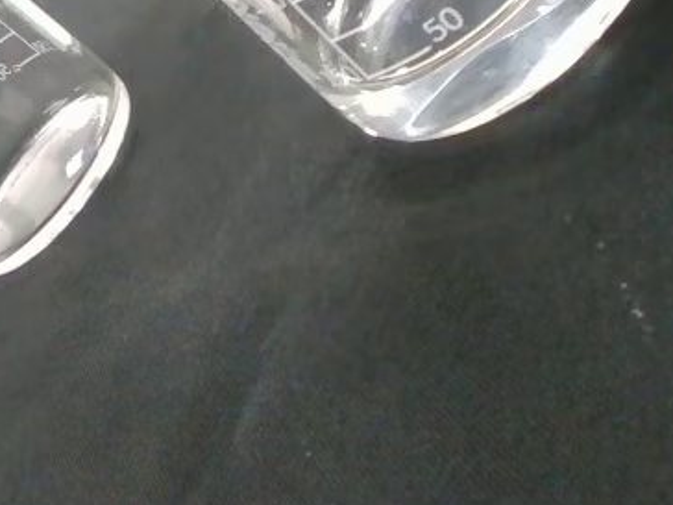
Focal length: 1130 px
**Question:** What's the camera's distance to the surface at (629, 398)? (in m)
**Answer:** 0.125 metres

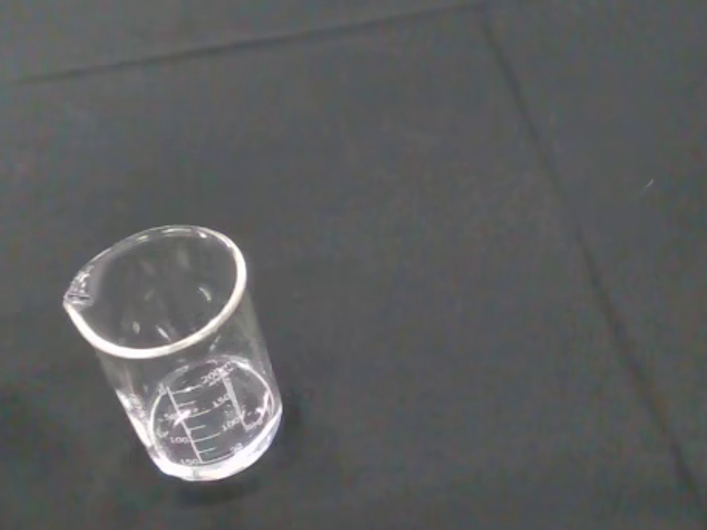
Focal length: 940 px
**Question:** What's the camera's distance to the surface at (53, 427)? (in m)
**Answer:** 0.444 metres

